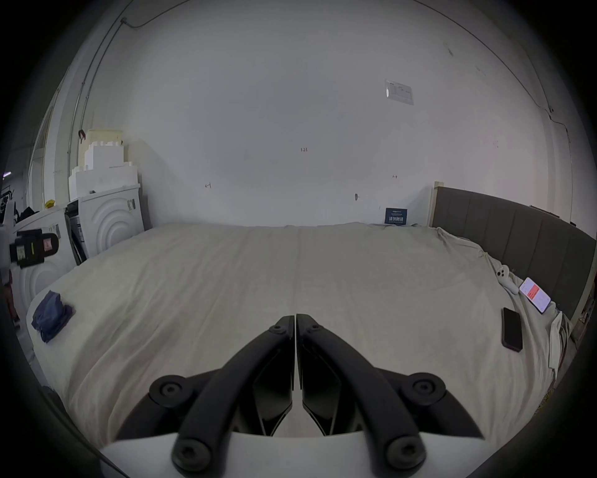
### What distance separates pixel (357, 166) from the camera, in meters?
Pixel (357, 166) sits about 1.00m away.

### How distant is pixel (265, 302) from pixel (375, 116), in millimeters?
Roughly 1202mm in a straight line.

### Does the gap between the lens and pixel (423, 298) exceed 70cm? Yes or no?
no

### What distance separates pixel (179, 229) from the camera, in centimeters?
Pixel (179, 229) sits about 93cm away.

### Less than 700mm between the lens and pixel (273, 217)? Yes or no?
no

